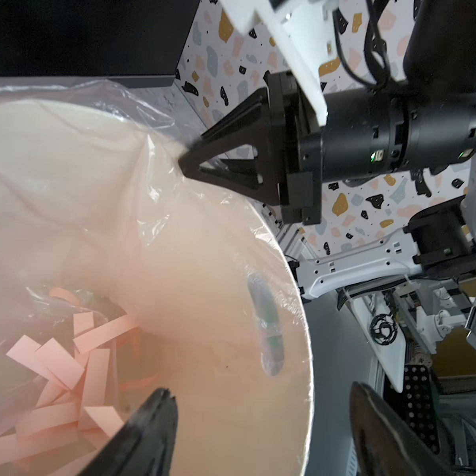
(1) For alignment with the plastic liner seen at x=143, y=123, would you move the gripper left or right?
Solution: Left
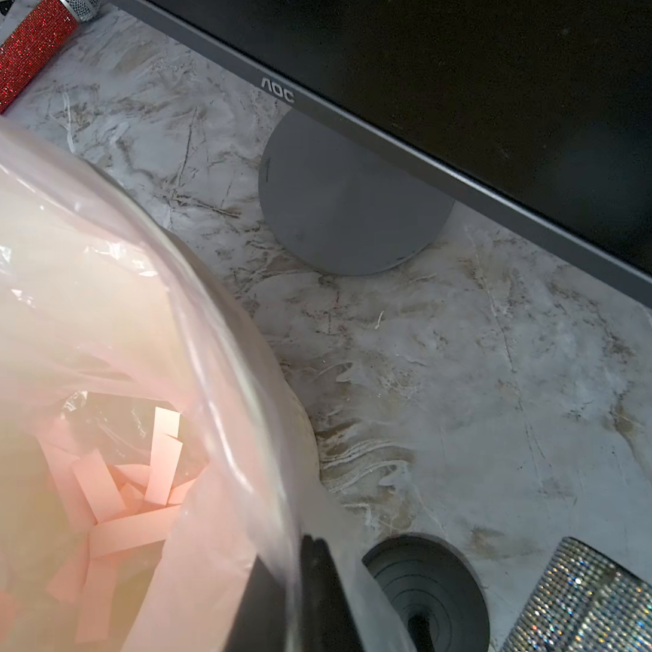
(2) For alignment with the black round stand seen at x=424, y=592, would you move the gripper left or right?
Solution: Right
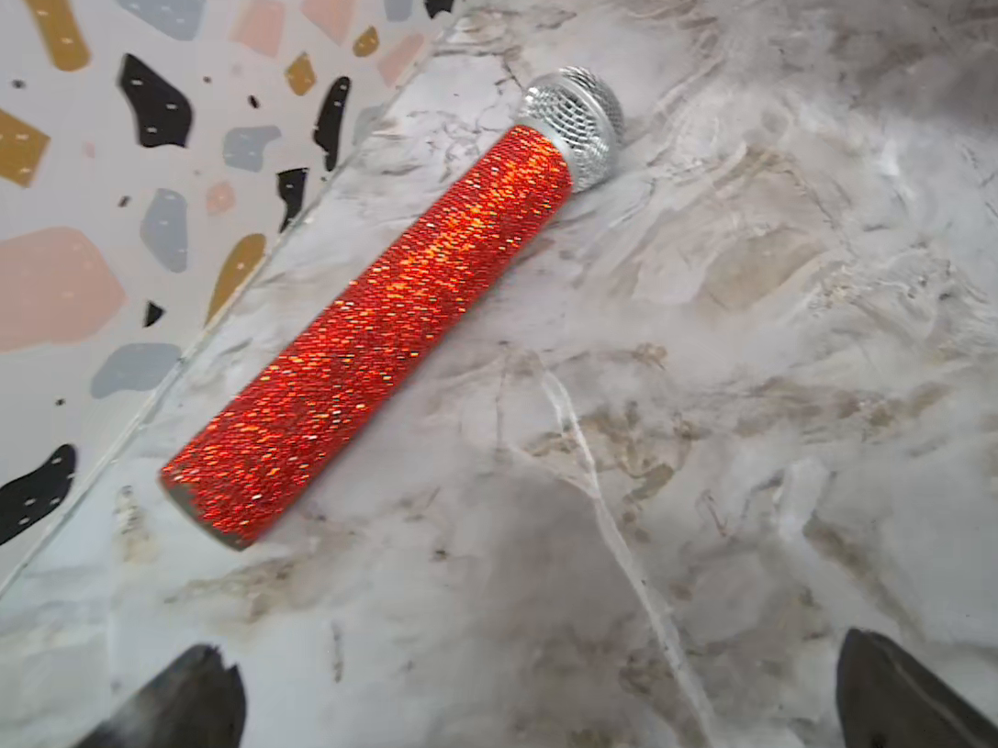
(3) For alignment with the red glitter-covered microphone seen at x=374, y=328, would you move the gripper left or right?
Solution: Left
